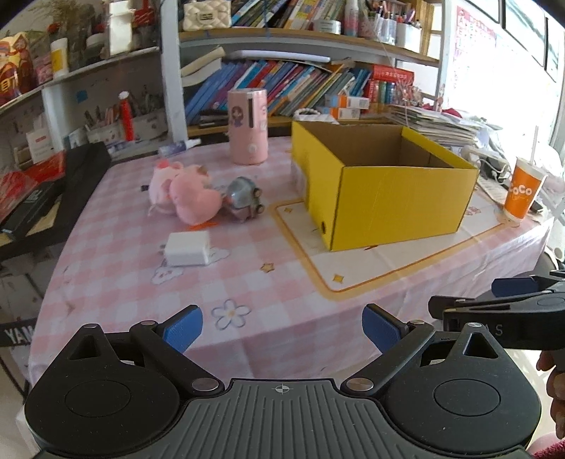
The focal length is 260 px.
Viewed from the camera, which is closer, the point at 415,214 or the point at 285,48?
the point at 415,214

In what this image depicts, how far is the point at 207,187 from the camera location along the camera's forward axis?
0.404 metres

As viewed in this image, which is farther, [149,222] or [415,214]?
[149,222]

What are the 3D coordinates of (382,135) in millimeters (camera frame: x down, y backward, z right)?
(-214, -467, 195)

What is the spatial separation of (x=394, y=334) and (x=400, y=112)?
83.7cm

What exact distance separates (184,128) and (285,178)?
352 mm

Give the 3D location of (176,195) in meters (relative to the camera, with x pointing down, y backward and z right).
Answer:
(-0.064, -0.327, -0.143)

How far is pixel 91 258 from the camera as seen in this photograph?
0.315 metres

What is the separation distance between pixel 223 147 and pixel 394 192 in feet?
1.634

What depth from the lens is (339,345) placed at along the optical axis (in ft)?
1.021

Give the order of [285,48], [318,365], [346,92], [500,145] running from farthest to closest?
[500,145], [346,92], [285,48], [318,365]

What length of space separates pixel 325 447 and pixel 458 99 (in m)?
1.798

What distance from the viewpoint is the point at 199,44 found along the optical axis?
586 mm

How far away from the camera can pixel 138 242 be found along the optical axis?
34.7 cm

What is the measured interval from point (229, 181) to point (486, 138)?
2.899ft

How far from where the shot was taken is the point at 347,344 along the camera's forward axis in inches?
12.55

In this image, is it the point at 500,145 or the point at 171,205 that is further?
the point at 500,145

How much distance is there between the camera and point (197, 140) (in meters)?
0.651

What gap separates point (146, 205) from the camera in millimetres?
426

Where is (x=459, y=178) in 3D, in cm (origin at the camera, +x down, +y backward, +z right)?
(-9.1, -30.1, 24.6)

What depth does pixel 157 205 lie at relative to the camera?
36.8 cm

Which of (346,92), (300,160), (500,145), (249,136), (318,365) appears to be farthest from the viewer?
(500,145)

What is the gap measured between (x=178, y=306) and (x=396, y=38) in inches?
37.95
